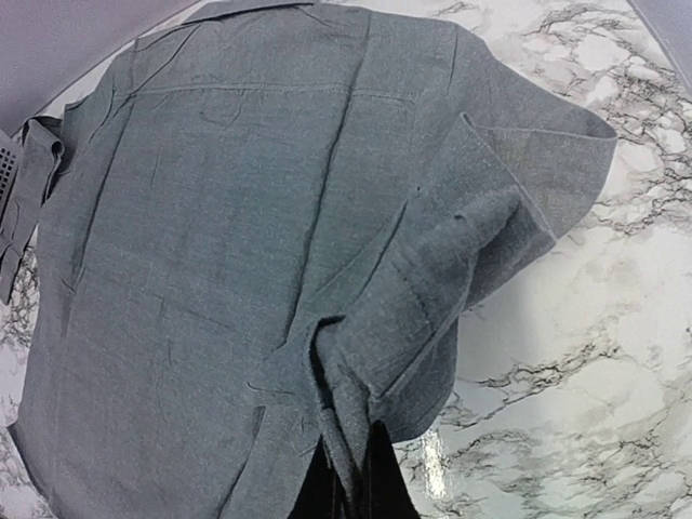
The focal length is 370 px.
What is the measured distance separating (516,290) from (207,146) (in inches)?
11.08

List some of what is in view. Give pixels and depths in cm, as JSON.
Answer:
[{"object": "raised sleeve", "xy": [433, 292], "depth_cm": 11.1}]

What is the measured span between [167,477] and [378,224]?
0.280 metres

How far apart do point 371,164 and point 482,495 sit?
24.7cm

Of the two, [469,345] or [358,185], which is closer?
[469,345]

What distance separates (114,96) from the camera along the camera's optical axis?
1.262ft

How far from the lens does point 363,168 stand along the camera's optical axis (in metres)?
0.271

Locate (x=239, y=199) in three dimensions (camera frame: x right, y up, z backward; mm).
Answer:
(-79, 46, -295)

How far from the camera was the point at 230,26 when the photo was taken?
1.027 ft

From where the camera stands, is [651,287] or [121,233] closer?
[651,287]

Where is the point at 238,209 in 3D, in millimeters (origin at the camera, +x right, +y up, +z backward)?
(-80, 38, -293)

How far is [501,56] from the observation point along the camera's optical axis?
0.258m

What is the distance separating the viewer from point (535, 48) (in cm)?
25.0

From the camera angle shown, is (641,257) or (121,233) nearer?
(641,257)

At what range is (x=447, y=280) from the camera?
113 millimetres

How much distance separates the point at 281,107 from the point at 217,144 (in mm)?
66

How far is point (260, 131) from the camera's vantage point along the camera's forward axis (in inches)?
12.00

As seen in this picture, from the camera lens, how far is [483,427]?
21.0 centimetres
